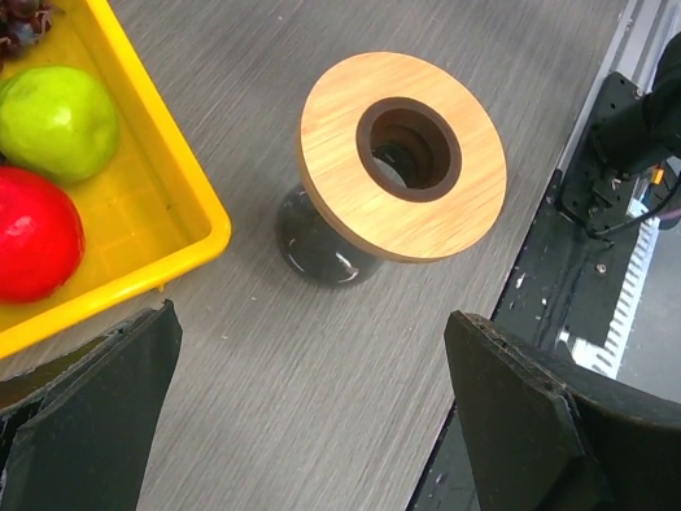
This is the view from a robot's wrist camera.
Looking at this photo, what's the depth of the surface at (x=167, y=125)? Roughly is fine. 31 cm
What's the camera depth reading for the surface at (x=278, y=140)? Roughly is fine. 41 cm
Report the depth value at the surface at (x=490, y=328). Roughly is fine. 13 cm
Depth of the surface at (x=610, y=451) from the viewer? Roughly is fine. 7 cm
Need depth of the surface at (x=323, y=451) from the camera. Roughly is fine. 35 cm
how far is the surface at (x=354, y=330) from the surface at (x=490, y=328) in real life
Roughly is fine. 26 cm
